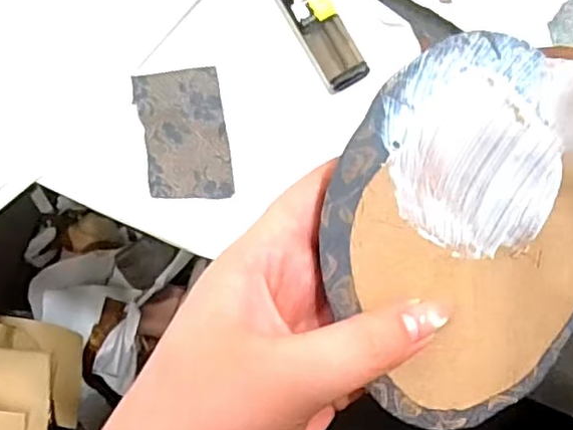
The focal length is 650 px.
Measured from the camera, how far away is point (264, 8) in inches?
14.37

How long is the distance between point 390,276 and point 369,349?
0.103ft

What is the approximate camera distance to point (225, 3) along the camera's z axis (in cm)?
36.9

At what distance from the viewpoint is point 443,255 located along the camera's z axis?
0.212 metres

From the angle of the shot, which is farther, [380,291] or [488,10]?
[488,10]

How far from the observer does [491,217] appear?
20.8cm

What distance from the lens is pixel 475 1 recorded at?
34.6cm

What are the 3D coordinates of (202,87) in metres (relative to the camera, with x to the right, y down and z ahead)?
(-0.044, -0.069, 0.363)

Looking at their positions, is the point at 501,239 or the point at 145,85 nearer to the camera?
the point at 501,239

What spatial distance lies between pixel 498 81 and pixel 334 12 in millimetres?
166

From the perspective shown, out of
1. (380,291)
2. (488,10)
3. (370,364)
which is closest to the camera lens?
(370,364)

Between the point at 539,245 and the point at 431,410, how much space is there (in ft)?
0.222

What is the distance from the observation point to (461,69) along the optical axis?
20.5 centimetres

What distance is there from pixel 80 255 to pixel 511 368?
2.205 ft

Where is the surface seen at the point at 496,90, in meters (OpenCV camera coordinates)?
(0.068, -0.040, 0.203)

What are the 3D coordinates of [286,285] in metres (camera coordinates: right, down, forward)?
(0.001, 0.025, 0.225)

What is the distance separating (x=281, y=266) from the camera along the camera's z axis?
0.730 ft

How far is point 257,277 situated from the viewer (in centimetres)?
21.9

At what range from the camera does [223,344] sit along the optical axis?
20.1 cm

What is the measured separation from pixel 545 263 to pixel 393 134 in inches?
2.59

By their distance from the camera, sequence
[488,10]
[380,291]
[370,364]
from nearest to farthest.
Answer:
[370,364] → [380,291] → [488,10]
